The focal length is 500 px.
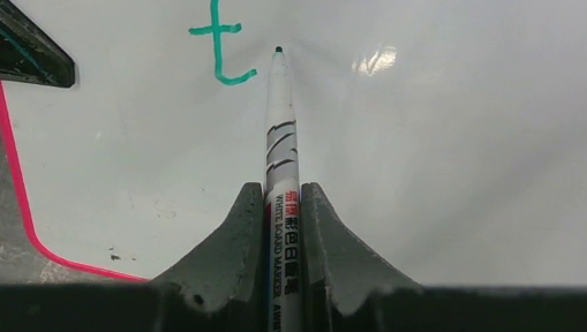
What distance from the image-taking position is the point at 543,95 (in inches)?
7.54

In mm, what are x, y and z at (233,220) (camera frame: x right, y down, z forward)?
(-13, 12, 112)

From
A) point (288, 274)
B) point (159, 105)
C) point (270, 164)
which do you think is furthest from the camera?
point (159, 105)

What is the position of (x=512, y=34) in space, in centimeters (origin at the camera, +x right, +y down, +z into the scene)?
(7.9, -4.8, 17.7)

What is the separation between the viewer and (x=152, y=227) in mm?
270

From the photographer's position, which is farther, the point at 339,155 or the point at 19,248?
the point at 19,248

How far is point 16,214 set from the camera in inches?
12.49

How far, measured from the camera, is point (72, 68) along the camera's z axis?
0.209 m

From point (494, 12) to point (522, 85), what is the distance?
34mm

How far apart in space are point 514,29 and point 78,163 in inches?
8.05

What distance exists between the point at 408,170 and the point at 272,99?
87 millimetres

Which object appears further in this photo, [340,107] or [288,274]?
[340,107]

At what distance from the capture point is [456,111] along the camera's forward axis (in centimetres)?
20.1

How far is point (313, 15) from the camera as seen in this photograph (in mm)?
183

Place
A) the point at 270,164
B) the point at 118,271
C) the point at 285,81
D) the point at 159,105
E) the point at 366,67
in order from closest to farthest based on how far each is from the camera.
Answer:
the point at 270,164 < the point at 285,81 < the point at 366,67 < the point at 159,105 < the point at 118,271

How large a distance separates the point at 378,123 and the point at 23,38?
149mm

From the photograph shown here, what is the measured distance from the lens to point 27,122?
234 millimetres

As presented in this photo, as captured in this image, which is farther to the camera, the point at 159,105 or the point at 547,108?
the point at 159,105

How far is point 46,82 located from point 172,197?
0.265ft

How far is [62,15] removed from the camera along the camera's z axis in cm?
19.5

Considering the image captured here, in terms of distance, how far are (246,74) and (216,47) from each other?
0.016 meters

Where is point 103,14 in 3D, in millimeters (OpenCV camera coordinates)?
(-75, -60, 193)

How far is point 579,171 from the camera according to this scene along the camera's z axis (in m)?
0.213
